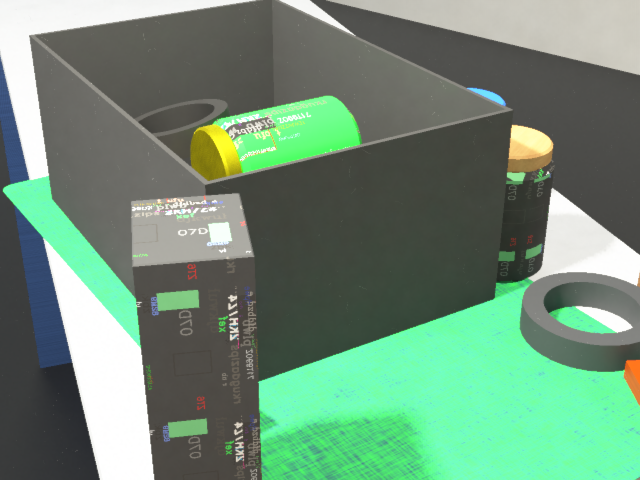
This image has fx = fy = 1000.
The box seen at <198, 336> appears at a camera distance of 20.4 inches.
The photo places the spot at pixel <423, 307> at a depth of 31.7 inches.
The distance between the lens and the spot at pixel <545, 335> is 30.1 inches.
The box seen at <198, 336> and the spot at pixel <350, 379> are 9.8 inches apart.
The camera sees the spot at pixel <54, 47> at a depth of 37.3 inches.
